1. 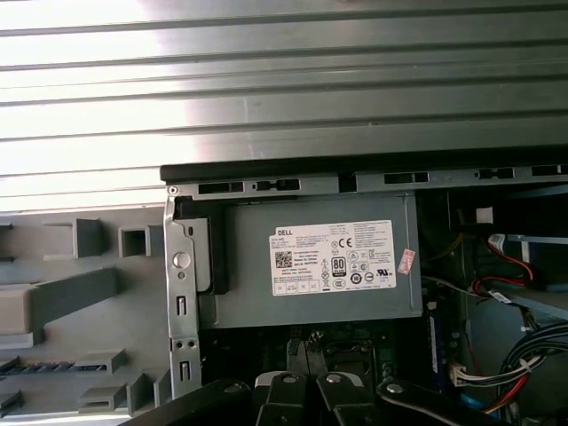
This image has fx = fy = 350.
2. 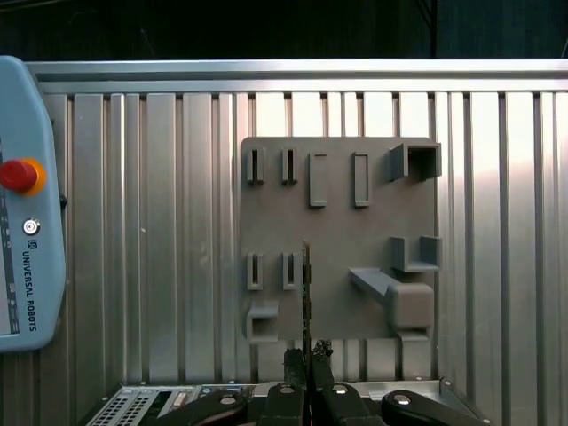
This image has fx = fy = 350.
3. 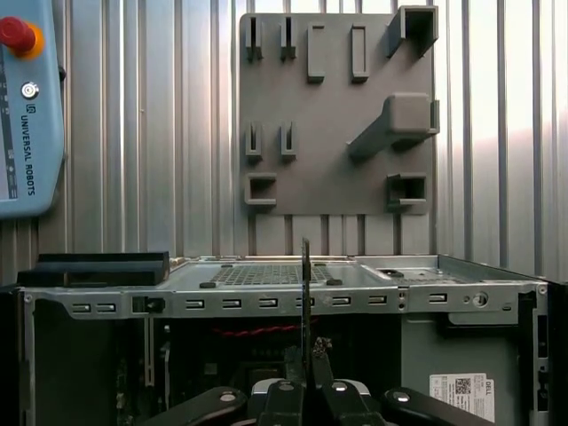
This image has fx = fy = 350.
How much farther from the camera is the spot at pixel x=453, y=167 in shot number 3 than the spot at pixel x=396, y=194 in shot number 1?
16.5 centimeters.
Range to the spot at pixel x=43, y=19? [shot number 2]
121.2 centimeters.
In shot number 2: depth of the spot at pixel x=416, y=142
34.1 centimeters.
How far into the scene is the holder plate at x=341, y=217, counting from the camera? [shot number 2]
37.7 centimeters.
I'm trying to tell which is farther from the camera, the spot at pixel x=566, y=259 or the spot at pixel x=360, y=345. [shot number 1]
The spot at pixel x=360, y=345.
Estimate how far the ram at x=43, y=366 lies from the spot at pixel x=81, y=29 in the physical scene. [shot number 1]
36.2 centimeters.
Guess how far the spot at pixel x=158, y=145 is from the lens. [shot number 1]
37.9 centimeters.
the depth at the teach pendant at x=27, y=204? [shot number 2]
34.3 centimeters.
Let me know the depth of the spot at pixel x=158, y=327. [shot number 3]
35.6 centimeters.
